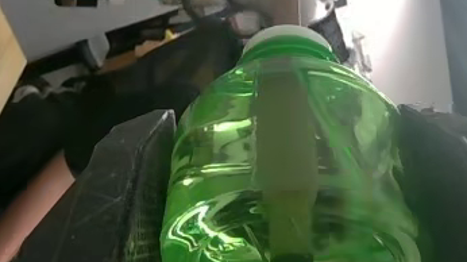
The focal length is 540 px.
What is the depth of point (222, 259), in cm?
8.6
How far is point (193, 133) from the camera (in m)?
0.09
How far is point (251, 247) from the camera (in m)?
0.08
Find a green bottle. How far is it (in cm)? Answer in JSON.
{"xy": [289, 227], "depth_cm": 7.8}
